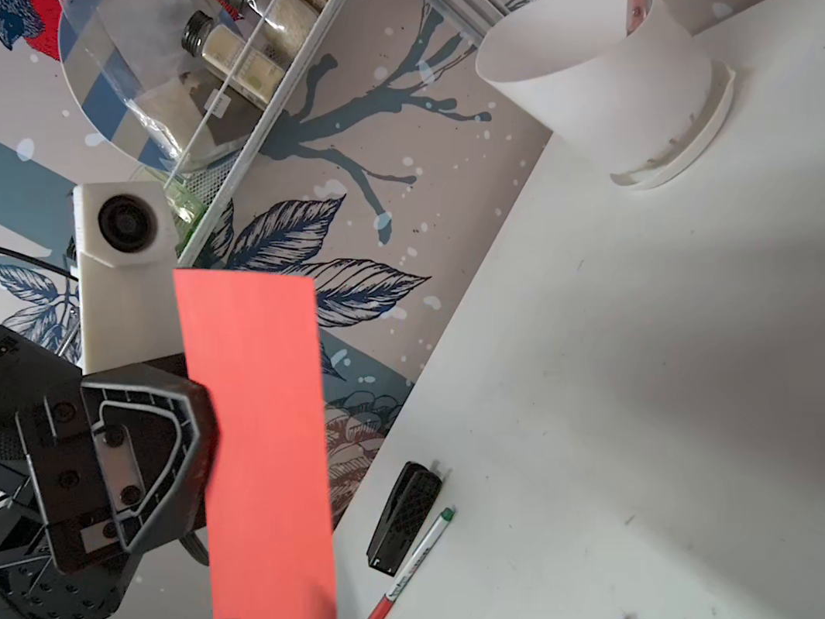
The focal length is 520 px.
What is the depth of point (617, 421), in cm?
36.5
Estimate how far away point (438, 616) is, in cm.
43.2
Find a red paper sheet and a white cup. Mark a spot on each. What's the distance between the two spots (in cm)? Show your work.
Red paper sheet: pixel (249, 328), depth ≈ 12.7 cm
White cup: pixel (616, 92), depth ≈ 39.7 cm
Gap in the image plane ≈ 26.0 cm
Depth gap = 39.7 - 12.7 = 27.0 cm
Straight-line distance = √(gap in the image plane² + depth gap²) = √(26.0² + 27.0²) = 37.5 cm
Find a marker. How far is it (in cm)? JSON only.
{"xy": [441, 524], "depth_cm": 48.5}
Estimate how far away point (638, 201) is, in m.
0.47
